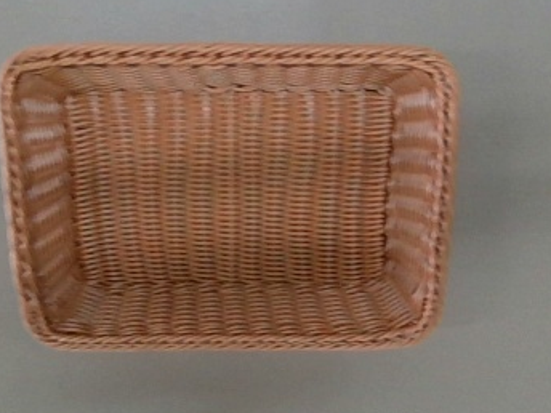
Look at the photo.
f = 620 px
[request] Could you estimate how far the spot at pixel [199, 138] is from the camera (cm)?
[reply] 51.5 cm
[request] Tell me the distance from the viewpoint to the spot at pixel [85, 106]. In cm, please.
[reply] 50.1 cm
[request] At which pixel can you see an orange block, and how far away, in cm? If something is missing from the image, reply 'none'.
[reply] none
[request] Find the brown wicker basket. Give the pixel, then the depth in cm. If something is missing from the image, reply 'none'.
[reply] [29, 192], 46.6 cm
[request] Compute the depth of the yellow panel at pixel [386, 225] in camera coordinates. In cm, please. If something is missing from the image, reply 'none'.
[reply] none
